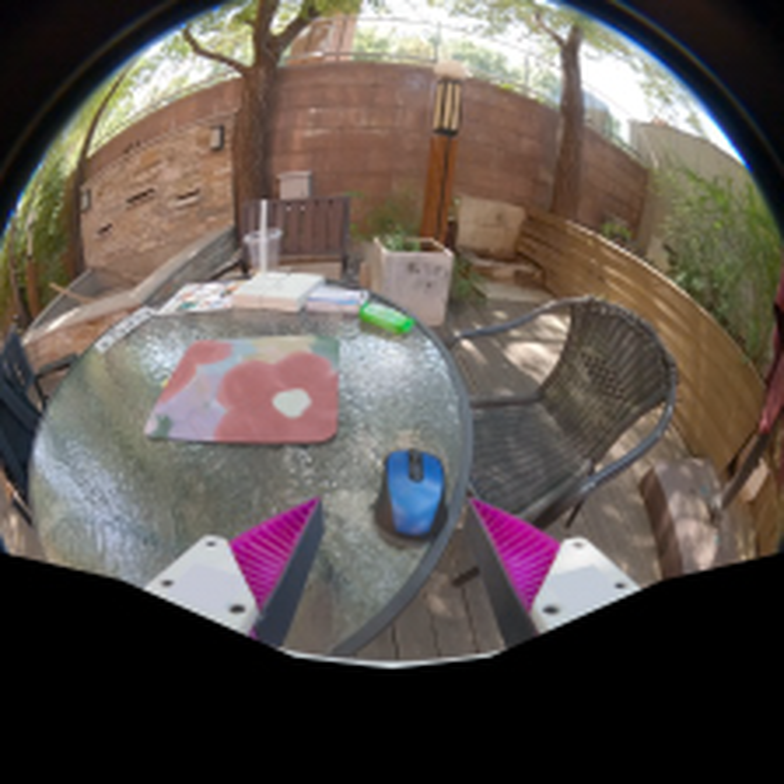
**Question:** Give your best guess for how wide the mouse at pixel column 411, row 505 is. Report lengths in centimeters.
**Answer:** Roughly 5.3 cm

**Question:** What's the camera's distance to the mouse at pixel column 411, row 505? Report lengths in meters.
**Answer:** Roughly 0.234 m

